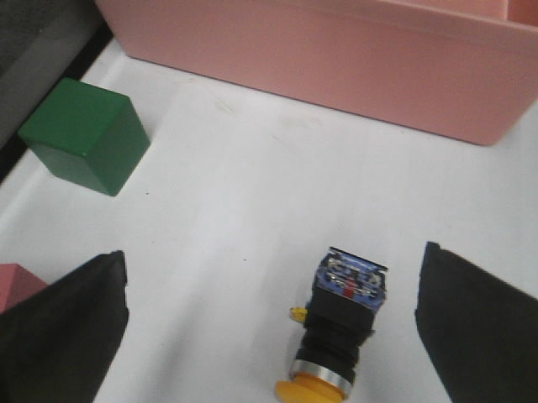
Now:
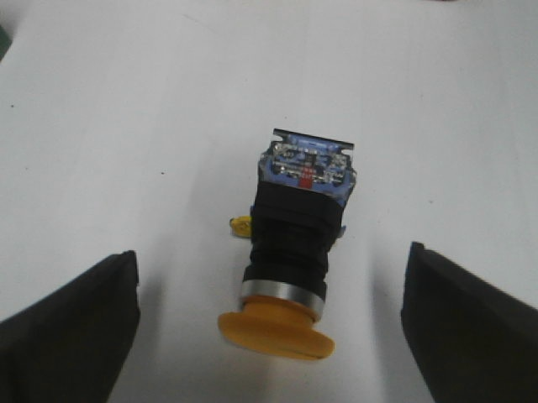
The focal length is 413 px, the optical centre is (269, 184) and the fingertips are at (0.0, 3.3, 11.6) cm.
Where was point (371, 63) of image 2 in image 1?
[411, 192]
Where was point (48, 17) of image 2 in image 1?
[177, 127]
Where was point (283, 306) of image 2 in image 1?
[322, 384]
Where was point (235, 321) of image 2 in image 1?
[287, 389]
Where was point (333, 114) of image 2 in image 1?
[376, 233]
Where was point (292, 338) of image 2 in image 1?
out of view
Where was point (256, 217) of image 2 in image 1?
[310, 313]
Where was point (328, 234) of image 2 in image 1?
[360, 335]
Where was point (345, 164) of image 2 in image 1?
[379, 283]
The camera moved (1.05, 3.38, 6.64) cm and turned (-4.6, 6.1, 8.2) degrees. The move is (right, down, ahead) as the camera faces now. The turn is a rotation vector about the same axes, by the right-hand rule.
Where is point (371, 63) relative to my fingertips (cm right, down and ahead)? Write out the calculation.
In image 1: (411, 192)
Lens distortion: small
Without the rotation = (411, 192) rotated by (4.6, -6.1, -8.2) degrees = (361, 142)
Parallax in y = 142 - 63 = 79 px
Pixels from centre = 142 - 184 = -42 px
Depth = (focal length × move down - pixels from centre × move ahead) / parallax = (413 × 3.38 - (-42) × 6.64) / 79 = (1395.94 - (-278.88)) / 79 = 1674.82 / 79 = 21.2 cm
Right of the camera = (x - centre x) × depth / focal length = (371 - 269) × 21.2 / 413 = 5.2 cm
Down from the camera = (y - centre y) × depth / focal length = (63 - 184) × 21.2 / 413 = -6.2 cm
Offset = (right, down, depth) - fingertips = (5.2, -6.2, 21.2) - (0.0, 3.3, 11.6) = (5.2, -9.5, 9.6) cm
Between the fingers? no
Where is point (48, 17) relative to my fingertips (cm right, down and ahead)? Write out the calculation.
In image 1: (177, 127)
Lens distortion: small
Without the rotation = (177, 127) rotated by (4.6, -6.1, -8.2) degrees = (118, 108)
Parallax in y = 108 - 17 = 91 px
Pixels from centre = 108 - 184 = -76 px
Depth = (focal length × move down - pixels from centre × move ahead) / parallax = (413 × 3.38 - (-76) × 6.64) / 91 = (1395.94 - (-504.64)) / 91 = 1900.58 / 91 = 20.9 cm
Right of the camera ≈ -11.0 cm
Down from the camera ≈ -8.4 cm
Offset = (right, down, depth) - fingertips = (-11.0, -8.4, 20.9) - (0.0, 3.3, 11.6) = (-11.0, -11.7, 9.3) cm
Between the fingers? no
